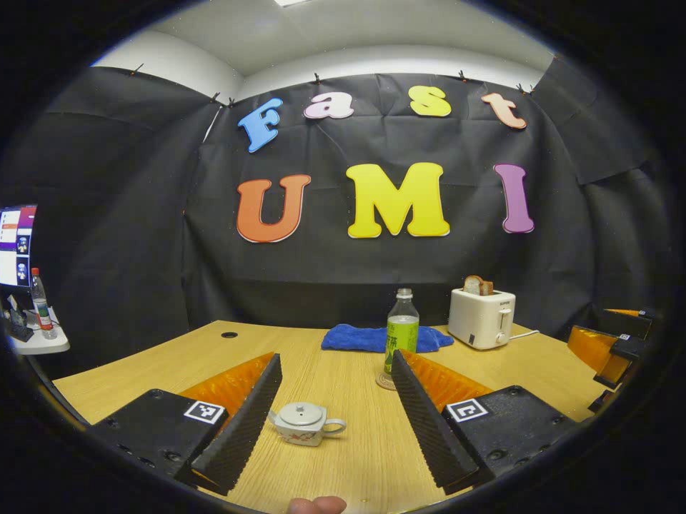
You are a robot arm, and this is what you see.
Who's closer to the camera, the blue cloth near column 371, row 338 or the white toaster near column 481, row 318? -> the white toaster
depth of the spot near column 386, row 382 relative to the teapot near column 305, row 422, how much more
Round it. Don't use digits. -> eighteen centimetres
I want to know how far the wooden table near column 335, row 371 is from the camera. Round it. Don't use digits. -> forty-one centimetres
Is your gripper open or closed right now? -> It's open.
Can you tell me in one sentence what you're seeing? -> I see my open gripper over a light wooden table with a small teapot, a green-labelled bottle, a blue cloth and a white toaster holding bread, in front of a black backdrop with colourful letters spelling "Fast UMI".
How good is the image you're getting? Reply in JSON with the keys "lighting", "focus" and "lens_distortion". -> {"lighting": "bright indoor light", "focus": "mostly sharp", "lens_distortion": "strong fisheye with dark corners"}
